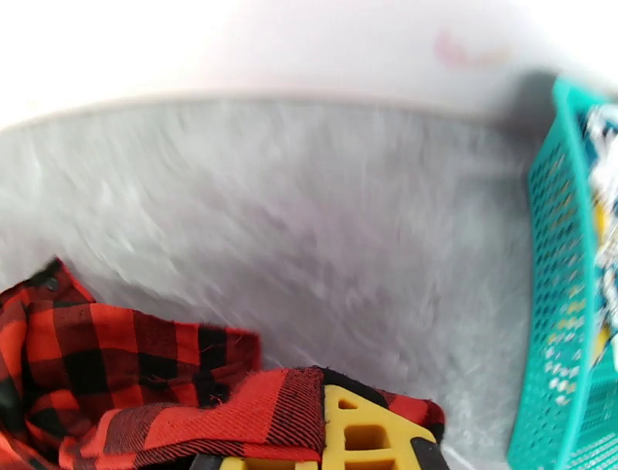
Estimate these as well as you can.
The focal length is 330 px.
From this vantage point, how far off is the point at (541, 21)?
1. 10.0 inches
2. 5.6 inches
2
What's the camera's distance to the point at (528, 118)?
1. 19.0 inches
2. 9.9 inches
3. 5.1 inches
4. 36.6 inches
2
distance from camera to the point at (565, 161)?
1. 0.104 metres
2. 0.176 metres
2
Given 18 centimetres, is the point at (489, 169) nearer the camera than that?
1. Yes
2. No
2
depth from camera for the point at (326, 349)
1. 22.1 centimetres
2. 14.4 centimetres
1
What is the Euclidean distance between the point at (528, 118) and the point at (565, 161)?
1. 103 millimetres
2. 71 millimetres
1
